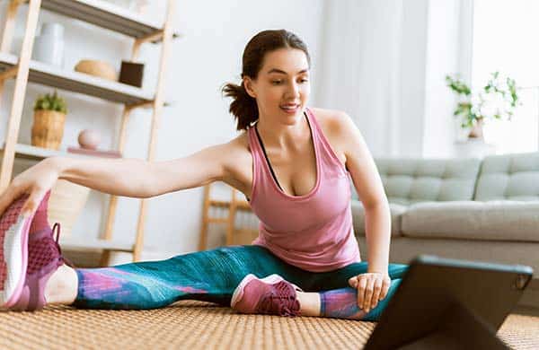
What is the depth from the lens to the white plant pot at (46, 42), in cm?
253.1
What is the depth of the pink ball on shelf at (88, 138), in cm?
259.4
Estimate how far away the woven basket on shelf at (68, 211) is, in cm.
234.0
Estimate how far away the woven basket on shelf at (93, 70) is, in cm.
262.5
